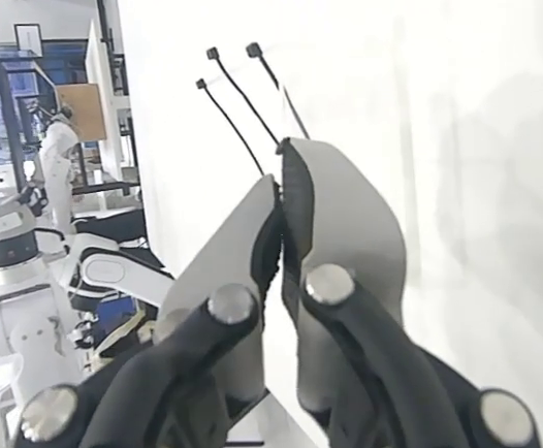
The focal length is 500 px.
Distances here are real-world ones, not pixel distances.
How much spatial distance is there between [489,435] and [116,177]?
1.921 meters

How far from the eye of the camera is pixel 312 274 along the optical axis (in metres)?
0.088

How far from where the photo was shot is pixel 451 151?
141mm

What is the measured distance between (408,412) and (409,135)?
110 millimetres

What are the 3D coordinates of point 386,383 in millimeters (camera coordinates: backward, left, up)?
(-72, -18, -23)

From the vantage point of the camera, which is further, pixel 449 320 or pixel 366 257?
pixel 449 320

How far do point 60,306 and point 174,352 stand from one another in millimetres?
672

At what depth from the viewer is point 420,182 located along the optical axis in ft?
0.513

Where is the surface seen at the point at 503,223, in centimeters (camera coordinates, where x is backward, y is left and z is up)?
(-12.8, -6.6, 0.1)

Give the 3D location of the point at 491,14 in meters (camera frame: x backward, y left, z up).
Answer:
(-0.118, -0.060, 0.056)

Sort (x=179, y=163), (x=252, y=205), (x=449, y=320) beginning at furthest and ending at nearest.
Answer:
(x=179, y=163) → (x=449, y=320) → (x=252, y=205)

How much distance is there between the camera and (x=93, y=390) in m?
0.079

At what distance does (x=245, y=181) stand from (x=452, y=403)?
0.836ft

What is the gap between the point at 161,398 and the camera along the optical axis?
2.92 inches

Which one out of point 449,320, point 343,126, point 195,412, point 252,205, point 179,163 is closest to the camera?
point 195,412

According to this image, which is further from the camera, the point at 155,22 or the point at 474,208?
the point at 155,22

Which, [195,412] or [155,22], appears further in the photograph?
[155,22]

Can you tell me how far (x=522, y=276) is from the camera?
126mm

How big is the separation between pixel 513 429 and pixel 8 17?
5.315 m

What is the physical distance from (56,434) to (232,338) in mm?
29

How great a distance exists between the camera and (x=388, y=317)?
0.083m

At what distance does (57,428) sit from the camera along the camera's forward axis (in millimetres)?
71

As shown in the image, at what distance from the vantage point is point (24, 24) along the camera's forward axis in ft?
14.346
